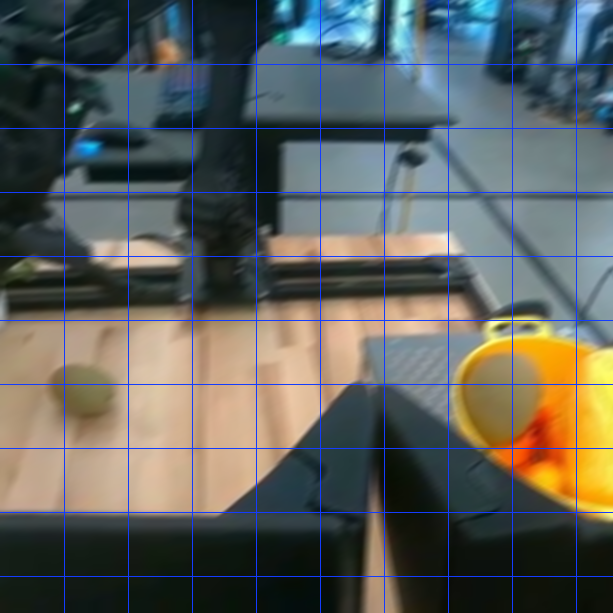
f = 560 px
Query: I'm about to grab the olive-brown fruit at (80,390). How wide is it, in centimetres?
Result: Maybe 6.9 centimeters.
